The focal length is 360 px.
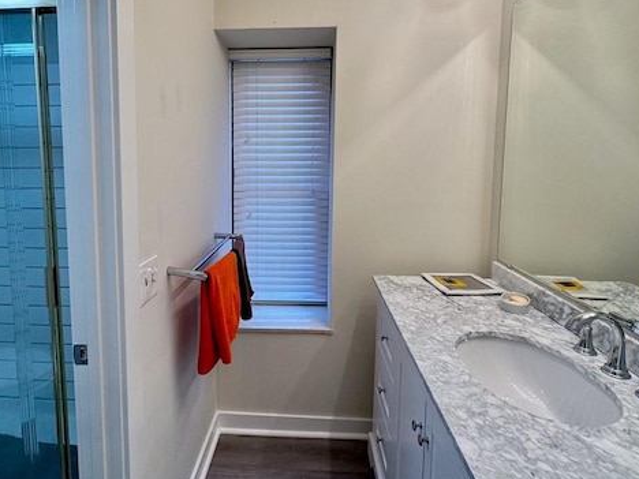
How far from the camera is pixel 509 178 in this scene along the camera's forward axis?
1.74 m

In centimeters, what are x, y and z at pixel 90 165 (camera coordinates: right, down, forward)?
(-57, -18, 82)

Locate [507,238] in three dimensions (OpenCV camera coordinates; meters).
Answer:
(0.84, -0.02, 1.77)

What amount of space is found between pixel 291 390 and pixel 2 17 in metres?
2.29

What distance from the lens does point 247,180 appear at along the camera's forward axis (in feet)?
6.97

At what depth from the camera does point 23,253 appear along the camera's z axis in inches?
65.4

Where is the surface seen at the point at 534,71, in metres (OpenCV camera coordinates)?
(0.87, -0.70, 1.55)

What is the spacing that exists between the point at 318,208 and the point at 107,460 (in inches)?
61.1

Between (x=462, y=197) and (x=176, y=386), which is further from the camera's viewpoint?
(x=462, y=197)

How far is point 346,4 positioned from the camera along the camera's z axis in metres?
1.71

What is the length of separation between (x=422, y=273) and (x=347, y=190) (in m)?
0.56

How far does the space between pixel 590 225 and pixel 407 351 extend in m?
0.76

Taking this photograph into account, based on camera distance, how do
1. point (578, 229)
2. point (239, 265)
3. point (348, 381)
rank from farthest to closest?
point (348, 381)
point (239, 265)
point (578, 229)

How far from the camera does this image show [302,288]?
2252 mm

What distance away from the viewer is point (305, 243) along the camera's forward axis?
7.25 ft

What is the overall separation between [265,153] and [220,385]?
1365 mm

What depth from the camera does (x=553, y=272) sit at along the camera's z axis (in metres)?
1.48

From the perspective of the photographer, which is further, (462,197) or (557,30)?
(462,197)

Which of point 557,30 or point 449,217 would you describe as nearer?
point 557,30

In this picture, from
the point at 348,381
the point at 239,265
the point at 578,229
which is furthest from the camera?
the point at 348,381

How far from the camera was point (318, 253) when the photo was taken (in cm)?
223

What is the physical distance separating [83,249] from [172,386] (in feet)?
2.38

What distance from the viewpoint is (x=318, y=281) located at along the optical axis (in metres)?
2.25
